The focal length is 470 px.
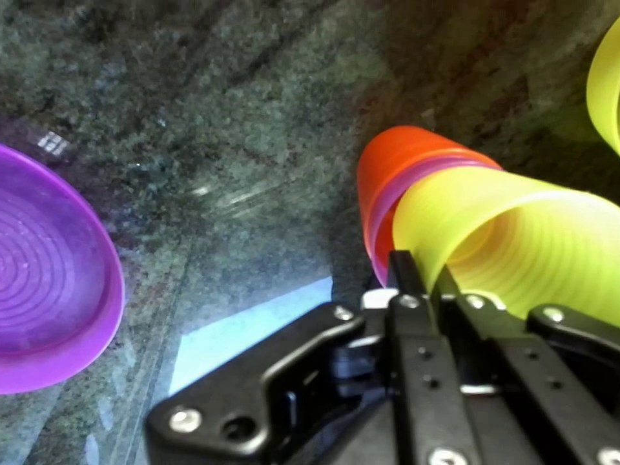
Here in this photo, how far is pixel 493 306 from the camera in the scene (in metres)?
0.12

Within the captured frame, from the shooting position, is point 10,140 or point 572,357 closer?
point 572,357

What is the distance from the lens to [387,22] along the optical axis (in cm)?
26.4

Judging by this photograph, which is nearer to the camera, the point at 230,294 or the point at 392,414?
the point at 392,414

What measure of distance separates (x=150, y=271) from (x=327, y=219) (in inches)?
4.90

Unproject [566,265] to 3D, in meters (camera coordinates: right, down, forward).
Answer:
(0.099, 0.013, 0.181)

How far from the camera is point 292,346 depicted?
107mm

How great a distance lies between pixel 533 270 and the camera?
0.20 metres

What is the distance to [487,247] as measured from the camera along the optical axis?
0.23 meters

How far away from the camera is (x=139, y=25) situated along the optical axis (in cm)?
25.5

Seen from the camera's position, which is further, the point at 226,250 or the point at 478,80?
the point at 226,250

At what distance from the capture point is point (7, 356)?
336mm

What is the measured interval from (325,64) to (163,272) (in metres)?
0.17

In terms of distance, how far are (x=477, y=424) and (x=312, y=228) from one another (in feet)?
0.79

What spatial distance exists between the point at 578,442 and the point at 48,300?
330mm

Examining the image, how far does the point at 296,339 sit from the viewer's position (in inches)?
4.32

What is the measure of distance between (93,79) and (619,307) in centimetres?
27.2

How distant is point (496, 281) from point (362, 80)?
0.14 m

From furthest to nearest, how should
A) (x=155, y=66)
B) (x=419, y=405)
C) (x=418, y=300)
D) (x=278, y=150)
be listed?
1. (x=278, y=150)
2. (x=155, y=66)
3. (x=418, y=300)
4. (x=419, y=405)

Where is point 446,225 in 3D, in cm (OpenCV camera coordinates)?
(4.5, -0.2, 15.4)

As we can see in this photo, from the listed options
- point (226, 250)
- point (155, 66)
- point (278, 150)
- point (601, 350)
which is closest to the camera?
point (601, 350)

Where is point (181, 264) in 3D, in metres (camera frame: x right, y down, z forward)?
(-0.087, 0.022, 0.324)

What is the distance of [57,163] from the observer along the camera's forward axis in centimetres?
28.6
